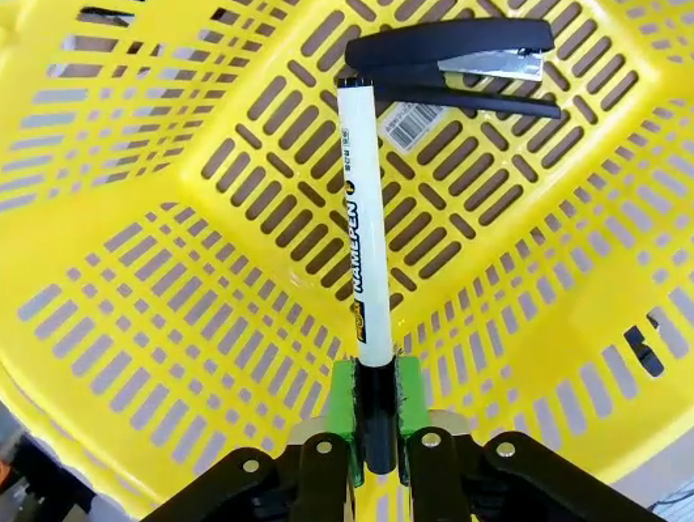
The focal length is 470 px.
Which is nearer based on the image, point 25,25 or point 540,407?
point 25,25

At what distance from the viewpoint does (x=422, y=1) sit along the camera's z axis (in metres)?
0.244

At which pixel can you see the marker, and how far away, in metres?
(363, 229), 0.123 metres

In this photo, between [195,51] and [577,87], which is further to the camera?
[577,87]

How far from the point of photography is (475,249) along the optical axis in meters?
0.296

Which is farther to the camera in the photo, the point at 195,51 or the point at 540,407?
the point at 195,51

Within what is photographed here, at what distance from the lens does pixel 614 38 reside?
230mm

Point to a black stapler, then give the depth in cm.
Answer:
(448, 52), 22.5 cm

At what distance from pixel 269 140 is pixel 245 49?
6.5 cm

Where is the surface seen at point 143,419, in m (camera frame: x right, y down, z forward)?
(-0.093, 0.073, 0.195)

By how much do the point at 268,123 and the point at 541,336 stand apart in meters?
0.202

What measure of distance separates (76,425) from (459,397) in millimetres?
180

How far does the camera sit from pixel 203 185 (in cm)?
30.7

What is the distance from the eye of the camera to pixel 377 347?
13.6cm

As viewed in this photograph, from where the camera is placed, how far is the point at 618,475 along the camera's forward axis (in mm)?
134

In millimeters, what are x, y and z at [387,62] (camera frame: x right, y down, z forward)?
(21, -104, 232)

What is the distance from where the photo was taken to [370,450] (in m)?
0.144

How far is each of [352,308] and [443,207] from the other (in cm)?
9.6

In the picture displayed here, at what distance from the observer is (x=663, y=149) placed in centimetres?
20.8
